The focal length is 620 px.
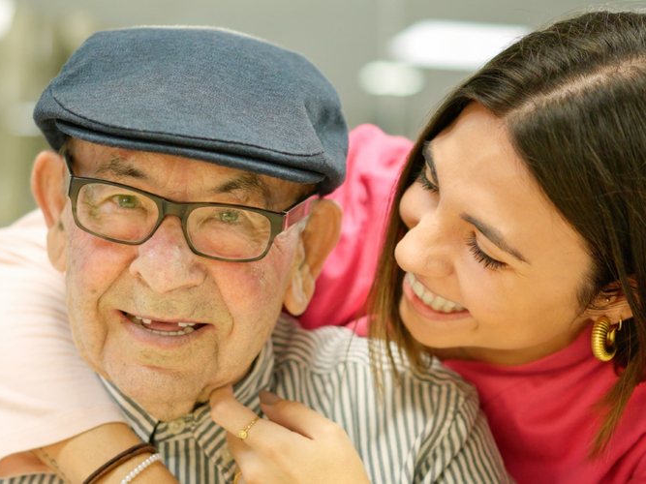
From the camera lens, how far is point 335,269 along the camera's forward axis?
70.4 inches

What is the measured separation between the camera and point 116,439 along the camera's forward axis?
119 cm

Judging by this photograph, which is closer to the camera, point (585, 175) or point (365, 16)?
point (585, 175)

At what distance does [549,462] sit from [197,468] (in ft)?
2.73

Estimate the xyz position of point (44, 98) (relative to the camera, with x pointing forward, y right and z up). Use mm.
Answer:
(1116, -498, 257)

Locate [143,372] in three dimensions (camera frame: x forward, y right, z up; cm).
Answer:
(113, -33, -24)

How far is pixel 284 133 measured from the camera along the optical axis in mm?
1064

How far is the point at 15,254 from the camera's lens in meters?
1.55

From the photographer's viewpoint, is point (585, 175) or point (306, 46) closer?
point (585, 175)

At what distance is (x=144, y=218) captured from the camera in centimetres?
110

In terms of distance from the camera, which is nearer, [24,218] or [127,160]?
[127,160]

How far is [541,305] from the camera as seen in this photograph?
3.98 feet

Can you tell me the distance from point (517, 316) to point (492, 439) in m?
0.39

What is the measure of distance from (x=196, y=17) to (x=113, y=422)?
110 inches

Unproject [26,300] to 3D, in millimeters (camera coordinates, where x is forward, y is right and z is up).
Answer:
(1382, -655, -130)

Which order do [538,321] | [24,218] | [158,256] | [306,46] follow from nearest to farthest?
[158,256], [538,321], [24,218], [306,46]

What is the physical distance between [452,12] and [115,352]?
2.63 m

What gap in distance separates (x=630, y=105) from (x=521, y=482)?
0.93 meters

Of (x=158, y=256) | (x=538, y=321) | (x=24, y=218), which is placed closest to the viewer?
(x=158, y=256)

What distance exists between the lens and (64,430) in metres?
1.19

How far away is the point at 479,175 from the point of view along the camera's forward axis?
1.13 metres

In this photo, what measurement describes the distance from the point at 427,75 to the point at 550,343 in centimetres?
214

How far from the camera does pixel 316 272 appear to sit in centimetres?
145
